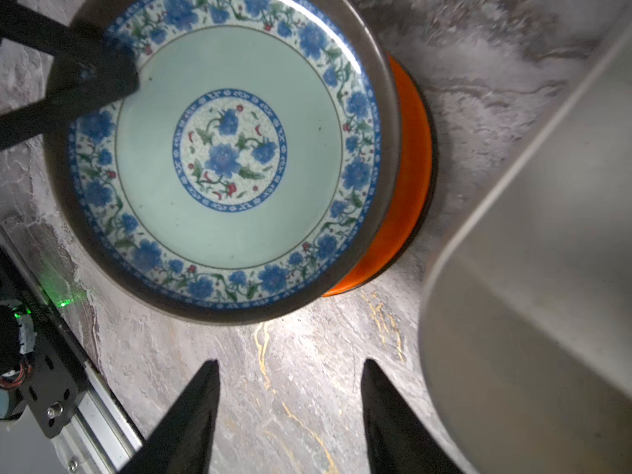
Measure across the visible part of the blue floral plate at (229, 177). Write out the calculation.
Physical span ≈ 14.5 cm
Opposite edges: (57, 147), (398, 148)
Span in the image = √((398 - 57)² + (148 - 147)²) = 341 px
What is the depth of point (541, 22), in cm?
14.7
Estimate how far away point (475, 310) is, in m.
0.151
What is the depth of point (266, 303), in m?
0.128
